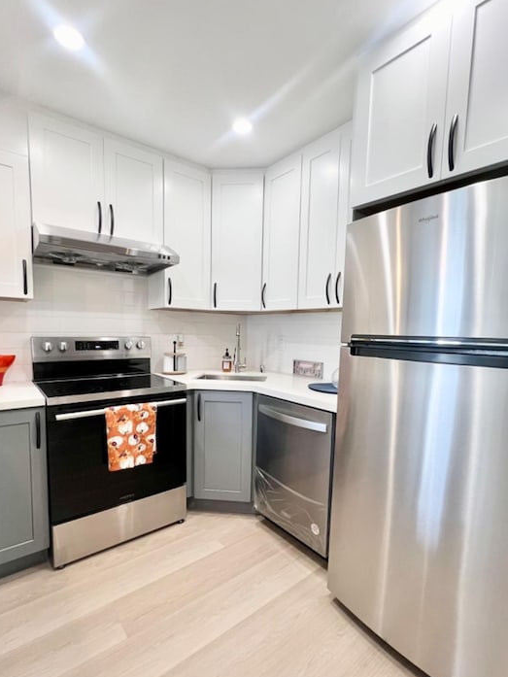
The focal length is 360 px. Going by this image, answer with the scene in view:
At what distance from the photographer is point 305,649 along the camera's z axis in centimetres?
136

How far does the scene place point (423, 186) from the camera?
1.38 metres

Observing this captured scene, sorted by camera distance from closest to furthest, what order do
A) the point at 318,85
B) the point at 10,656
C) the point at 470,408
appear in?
the point at 470,408
the point at 10,656
the point at 318,85

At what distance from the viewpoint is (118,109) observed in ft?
6.75

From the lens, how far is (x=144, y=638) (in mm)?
1408

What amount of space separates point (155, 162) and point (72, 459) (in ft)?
6.28

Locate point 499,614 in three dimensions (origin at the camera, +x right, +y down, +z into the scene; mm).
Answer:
(747, 841, 1028)

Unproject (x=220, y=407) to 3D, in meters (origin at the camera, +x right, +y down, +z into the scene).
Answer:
(-0.22, 0.45, 2.29)

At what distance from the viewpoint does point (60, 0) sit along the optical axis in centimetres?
142

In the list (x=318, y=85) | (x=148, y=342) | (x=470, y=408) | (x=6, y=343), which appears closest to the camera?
(x=470, y=408)

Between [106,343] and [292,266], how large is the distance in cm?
138

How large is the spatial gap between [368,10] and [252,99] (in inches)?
26.9

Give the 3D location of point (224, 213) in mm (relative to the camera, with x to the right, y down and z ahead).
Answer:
(-212, -909, 2701)

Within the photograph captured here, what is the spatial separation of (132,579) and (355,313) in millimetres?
1690

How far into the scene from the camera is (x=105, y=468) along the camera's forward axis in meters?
1.92

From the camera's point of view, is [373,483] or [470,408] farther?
[373,483]

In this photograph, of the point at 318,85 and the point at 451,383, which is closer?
the point at 451,383

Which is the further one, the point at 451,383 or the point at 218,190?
the point at 218,190

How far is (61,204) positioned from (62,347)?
0.85 m

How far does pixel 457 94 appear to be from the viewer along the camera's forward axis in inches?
50.4

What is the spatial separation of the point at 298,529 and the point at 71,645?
1.15 meters

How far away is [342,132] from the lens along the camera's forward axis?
81.9 inches

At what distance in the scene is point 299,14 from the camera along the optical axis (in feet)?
4.70
